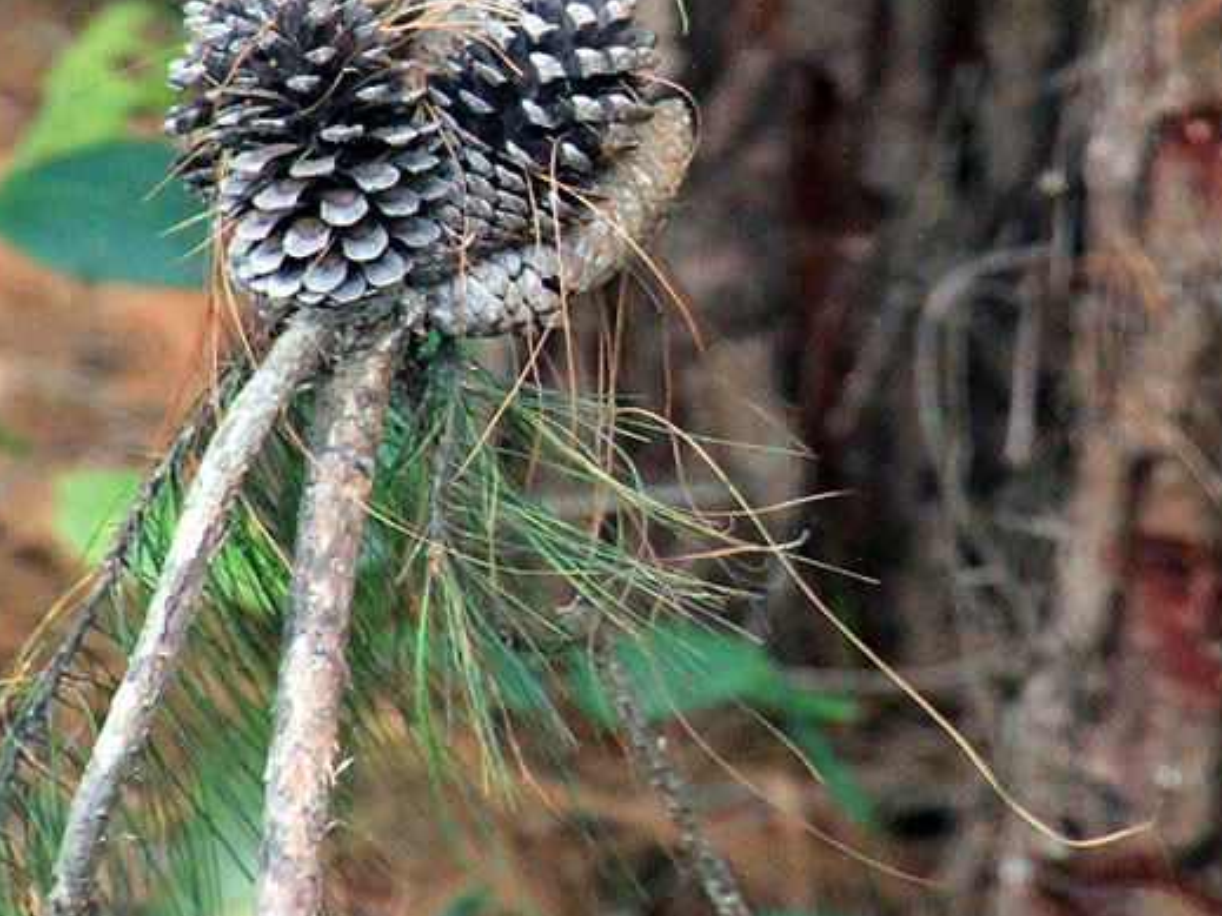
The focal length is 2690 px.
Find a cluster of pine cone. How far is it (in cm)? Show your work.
Pixel: (420, 142)
Opposite edges: (175, 109), (679, 177)
Span in pixels = sqrt((679 - 175)**2 + (177 - 109)**2) = 509 px
Real span ~ 11.7 cm
Depth = focal length * real span / span in pixels = 2690 * 11.7 / 509 = 61.8 cm
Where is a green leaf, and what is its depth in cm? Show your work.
Pixel: (707, 676)
Opposite edges: (580, 665), (853, 707)
Span in pixels = sqrt((853 - 580)**2 + (707 - 665)**2) = 276 px
Real span ~ 10.0 cm
Depth = focal length * real span / span in pixels = 2690 * 10.0 / 276 = 97.5 cm
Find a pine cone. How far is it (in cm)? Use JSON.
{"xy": [309, 135], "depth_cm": 61.0}
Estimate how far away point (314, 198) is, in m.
0.607
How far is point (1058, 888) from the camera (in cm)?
104.4
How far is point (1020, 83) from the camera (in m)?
1.159
